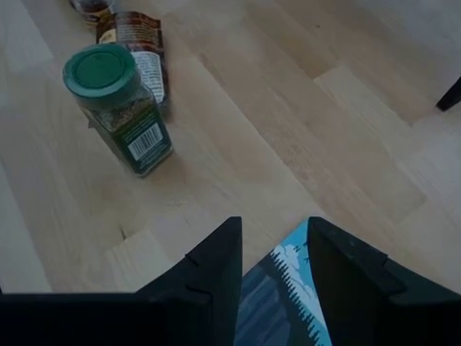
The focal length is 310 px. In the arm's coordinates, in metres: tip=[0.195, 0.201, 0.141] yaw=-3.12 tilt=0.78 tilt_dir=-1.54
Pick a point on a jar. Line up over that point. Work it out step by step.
Jar: pixel (115, 100)
Spot straight below the gripper: (261, 275)
Offset right in the picture ≈ -0.093 m
Offset up in the picture ≈ 0.095 m
Picture right, in the arm's axes = (cos(yaw), sin(yaw)) = (cos(-3.12), sin(-3.12)) = (-1.000, -0.022)
Picture up, in the arm's axes = (-sin(yaw), cos(yaw)) = (0.022, -1.000)
Move = offset right × picture right + offset up × picture up = -0.093 × (-1.000, -0.022) + 0.095 × (0.022, -1.000) = (0.095, -0.093) m
New position = tip + move = (0.195, 0.201) + (0.095, -0.093) = (0.290, 0.108) m
Distance to move = √(0.095² + (-0.093)²) = 0.133 m
Lined up before the move (within 0.02 m)? 0.133 ≥ 0.02, so no
